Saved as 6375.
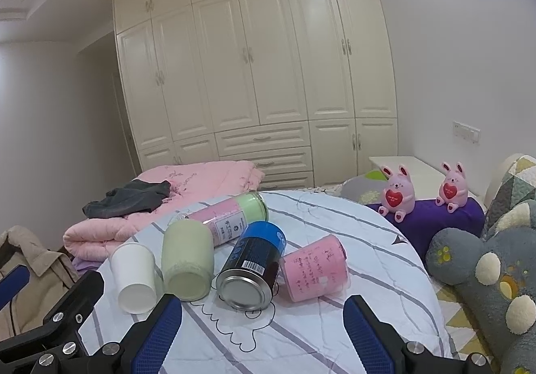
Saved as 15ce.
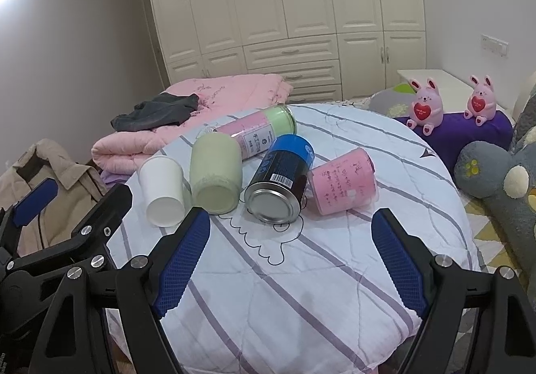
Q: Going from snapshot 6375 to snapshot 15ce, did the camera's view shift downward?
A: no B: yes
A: B
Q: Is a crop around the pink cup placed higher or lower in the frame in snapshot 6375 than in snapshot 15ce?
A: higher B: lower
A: B
